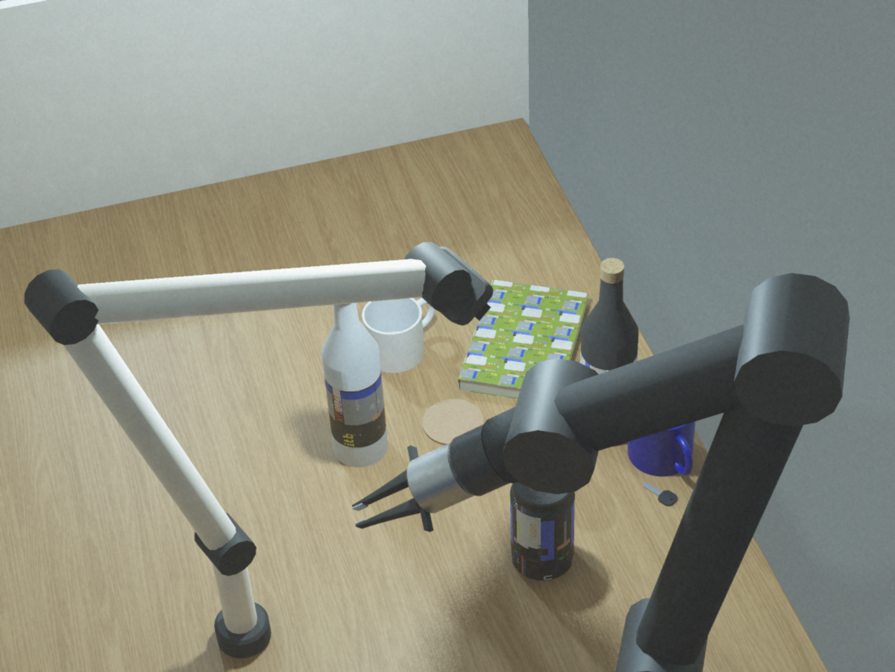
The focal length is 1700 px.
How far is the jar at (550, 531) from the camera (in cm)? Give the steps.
Physical span ≈ 7.9 cm
Opposite edges: (511, 531), (573, 531)
Span in the image = 573 − 511 = 62 px
Depth = focal length × physical span ÷ span in the image = 1700 × 7.9 ÷ 62 = 216.6 cm
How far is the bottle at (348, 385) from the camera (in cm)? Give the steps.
Physical span ≈ 7.3 cm
Opposite edges: (326, 388), (381, 382)
Span in the image = √((381 − 326)² + (388 − 382)²) = 55 px
Depth = focal length × physical span ÷ span in the image = 1700 × 7.3 ÷ 55 = 225.6 cm
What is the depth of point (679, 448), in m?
2.274
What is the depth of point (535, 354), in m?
2.453
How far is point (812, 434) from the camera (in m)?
3.227
